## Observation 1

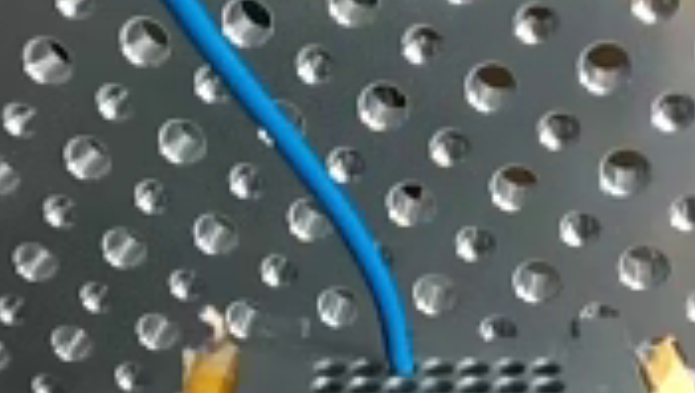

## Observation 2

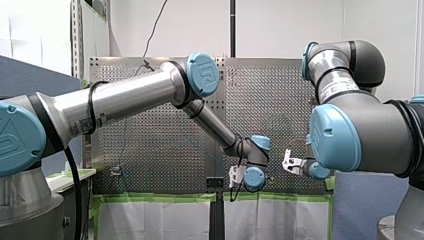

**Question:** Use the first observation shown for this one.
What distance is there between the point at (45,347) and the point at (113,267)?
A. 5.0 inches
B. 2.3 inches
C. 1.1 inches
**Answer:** C. 1.1 inches

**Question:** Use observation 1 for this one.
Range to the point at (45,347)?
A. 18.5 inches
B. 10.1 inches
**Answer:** B. 10.1 inches

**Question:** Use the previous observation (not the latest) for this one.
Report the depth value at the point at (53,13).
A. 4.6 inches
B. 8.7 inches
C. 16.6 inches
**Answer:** B. 8.7 inches

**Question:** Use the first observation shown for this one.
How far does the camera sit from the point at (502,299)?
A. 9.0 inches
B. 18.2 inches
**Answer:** A. 9.0 inches

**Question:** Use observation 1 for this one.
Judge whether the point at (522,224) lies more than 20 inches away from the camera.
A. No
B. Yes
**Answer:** A. No

